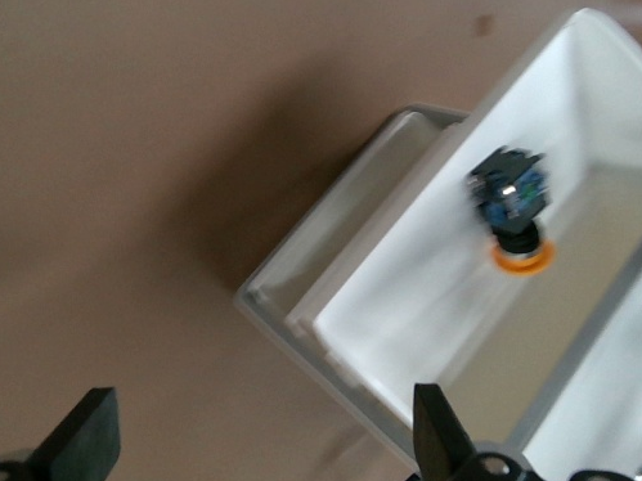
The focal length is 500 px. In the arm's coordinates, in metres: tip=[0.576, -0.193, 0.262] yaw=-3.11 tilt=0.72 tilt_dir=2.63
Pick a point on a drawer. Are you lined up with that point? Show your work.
Drawer: at (604, 111)
Where the gripper would land, going straight down: (64, 173)
Gap right in the image ~ 0.334 m
Gap up in the image ~ 0.030 m
Image right, in the arm's axes = (cos(yaw), sin(yaw)) = (cos(-3.11), sin(-3.11)) = (-1.000, -0.032)
Image up, in the arm's axes = (-sin(yaw), cos(yaw)) = (0.032, -1.000)
Move = gap right * image right + gap up * image up = 0.334 * (-1.000, -0.032) + 0.030 * (0.032, -1.000) = (-0.333, -0.041) m
Goal = tip + move = (0.576, -0.193) + (-0.333, -0.041) = (0.243, -0.234) m
Distance to move = sqrt((-0.333)**2 + (-0.041)**2) = 0.336 m
Lined up (within 0.02 m)? 0.336 >= 0.02, so no
